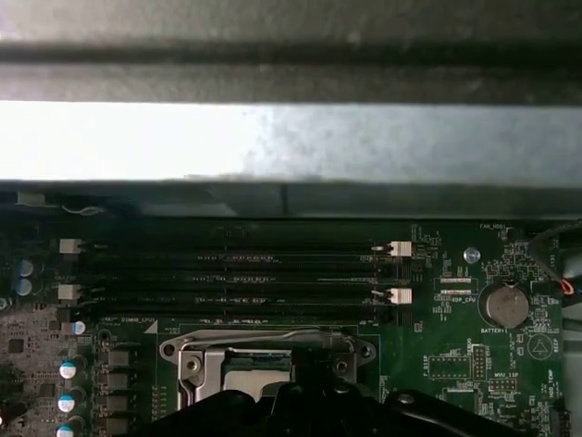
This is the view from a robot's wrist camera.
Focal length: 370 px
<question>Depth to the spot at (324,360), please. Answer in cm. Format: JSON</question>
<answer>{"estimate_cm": 13.8}</answer>
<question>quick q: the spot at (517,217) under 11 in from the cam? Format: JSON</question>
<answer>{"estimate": true}</answer>
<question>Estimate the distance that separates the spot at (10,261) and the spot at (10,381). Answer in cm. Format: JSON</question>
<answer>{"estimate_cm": 5.7}</answer>
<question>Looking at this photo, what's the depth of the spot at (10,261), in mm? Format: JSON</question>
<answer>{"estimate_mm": 176}</answer>
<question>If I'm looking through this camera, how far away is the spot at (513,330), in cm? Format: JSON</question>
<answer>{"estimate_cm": 17.6}</answer>
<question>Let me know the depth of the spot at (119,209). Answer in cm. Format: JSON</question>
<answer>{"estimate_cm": 17.3}</answer>
